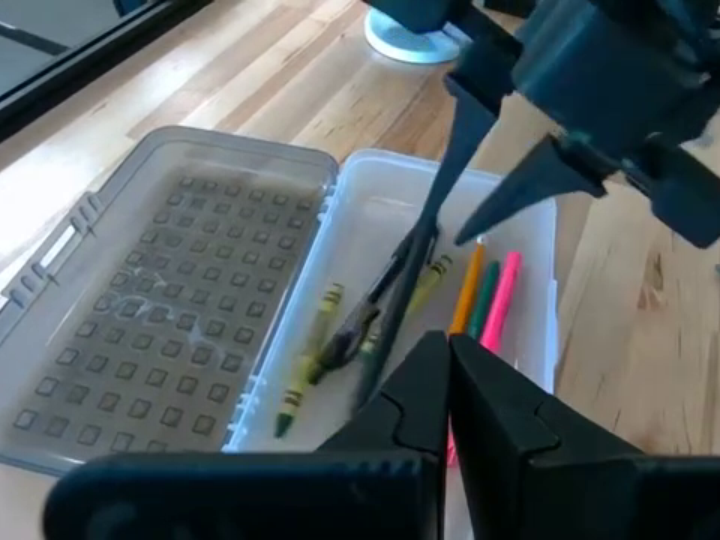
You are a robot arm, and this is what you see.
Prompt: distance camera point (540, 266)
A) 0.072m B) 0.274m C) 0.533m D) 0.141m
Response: B

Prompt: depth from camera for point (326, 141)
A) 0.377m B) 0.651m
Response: A

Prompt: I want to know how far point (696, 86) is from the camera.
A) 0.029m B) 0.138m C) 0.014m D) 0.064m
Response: B

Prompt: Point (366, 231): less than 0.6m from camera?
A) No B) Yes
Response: B

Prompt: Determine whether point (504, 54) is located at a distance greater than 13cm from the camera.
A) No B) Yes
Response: B

